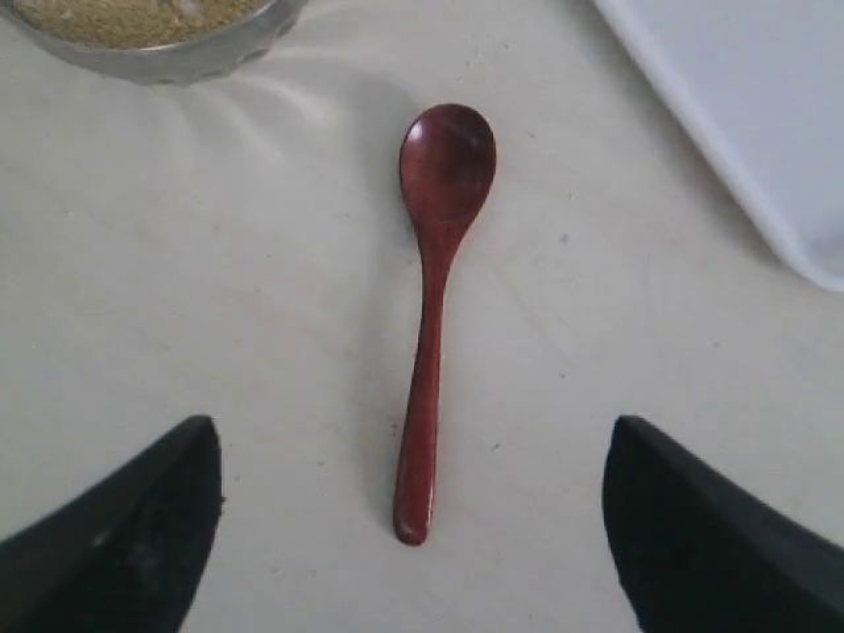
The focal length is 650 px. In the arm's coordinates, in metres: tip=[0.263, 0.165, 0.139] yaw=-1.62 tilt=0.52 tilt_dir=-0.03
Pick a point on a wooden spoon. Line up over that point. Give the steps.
Wooden spoon: at (446, 164)
Where the gripper would land: (414, 426)
Error right in the image: about 0.011 m
Error up in the image: about 0.109 m
Image right, in the arm's axes = (cos(yaw), sin(yaw)) = (cos(-1.62), sin(-1.62)) = (-0.049, -0.999)
Image up, in the arm's axes = (-sin(yaw), cos(yaw)) = (0.999, -0.049)
Move = error right * image right + error up * image up = 0.011 * (-0.049, -0.999) + 0.109 * (0.999, -0.049) = (0.108, -0.016) m
Target = tip + move = (0.263, 0.165) + (0.108, -0.016) = (0.371, 0.149) m
Distance to move = sqrt(0.108^2 + (-0.016)^2) = 0.109 m
Lined up before moving (within 0.02 m)? 0.109 >= 0.02, so no
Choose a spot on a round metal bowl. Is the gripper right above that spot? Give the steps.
Round metal bowl: at (209, 56)
Where the gripper would land: (414, 426)
Error right in the image: about -0.079 m
Error up in the image: about 0.135 m
Image right, in the arm's axes = (cos(yaw), sin(yaw)) = (cos(-1.62), sin(-1.62)) = (-0.049, -0.999)
Image up, in the arm's axes = (-sin(yaw), cos(yaw)) = (0.999, -0.049)
Move = error right * image right + error up * image up = -0.079 * (-0.049, -0.999) + 0.135 * (0.999, -0.049) = (0.139, 0.072) m
Target = tip + move = (0.263, 0.165) + (0.139, 0.072) = (0.402, 0.237) m
Distance to move = sqrt(0.139^2 + 0.072^2) = 0.157 m
Lined up (within 0.02 m)? 0.157 >= 0.02, so no
